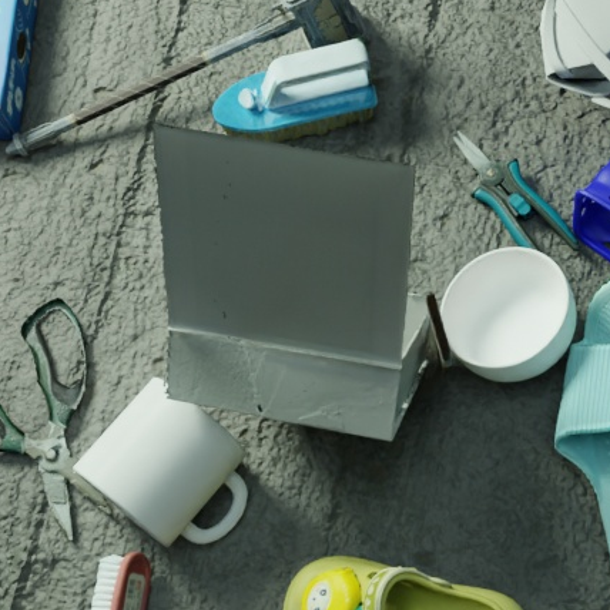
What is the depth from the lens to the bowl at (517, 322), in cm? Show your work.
Edge pixels: (441, 314), (577, 314)
True span across the view ≈ 10.6 cm
Span in pixels = 577 - 441 = 136 px
Focal length ≈ 1310 px
Distance = focal length · true span / span in pixels = 1310 · 10.6 / 136 = 102.1 cm
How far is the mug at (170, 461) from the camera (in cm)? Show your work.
Edge pixels: (109, 425), (238, 522)
True span across the view ≈ 12.1 cm
Span in pixels = √((238 - 109)² + (522 - 425)²) = 161 px
Distance = focal length · true span / span in pixels = 1310 · 12.1 / 161 = 98.5 cm
